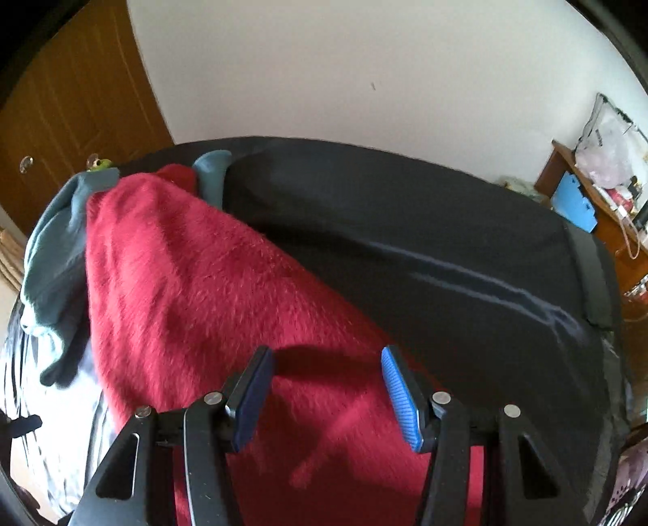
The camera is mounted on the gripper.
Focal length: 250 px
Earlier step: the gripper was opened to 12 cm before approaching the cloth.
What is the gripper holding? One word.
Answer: Nothing
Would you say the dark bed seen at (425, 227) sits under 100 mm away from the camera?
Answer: no
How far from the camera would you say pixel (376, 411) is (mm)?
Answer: 97
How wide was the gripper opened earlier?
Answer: The gripper was opened to 12 cm.
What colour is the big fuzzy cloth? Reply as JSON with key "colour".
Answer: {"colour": "red"}
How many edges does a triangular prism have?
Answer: nine edges
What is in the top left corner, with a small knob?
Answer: a wooden door
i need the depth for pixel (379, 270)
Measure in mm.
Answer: 205
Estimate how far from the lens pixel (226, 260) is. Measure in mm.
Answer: 134
